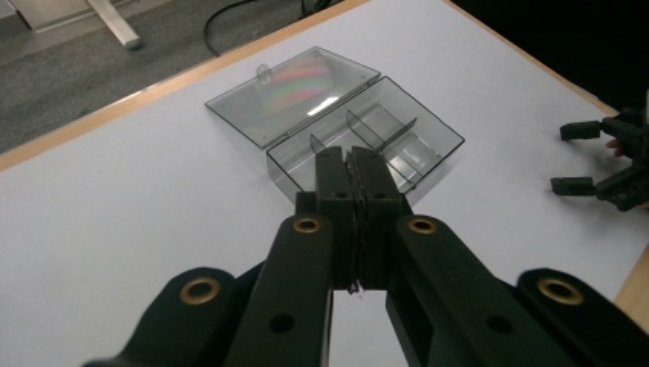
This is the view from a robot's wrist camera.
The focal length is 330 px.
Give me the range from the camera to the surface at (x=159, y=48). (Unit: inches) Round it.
54 in
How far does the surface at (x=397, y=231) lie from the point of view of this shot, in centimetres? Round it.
8 cm
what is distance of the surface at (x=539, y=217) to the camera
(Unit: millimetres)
383 mm
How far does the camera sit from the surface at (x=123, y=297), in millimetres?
291 mm
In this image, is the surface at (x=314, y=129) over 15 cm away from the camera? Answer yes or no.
Yes
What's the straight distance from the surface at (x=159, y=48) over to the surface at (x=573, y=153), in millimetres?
1464 mm
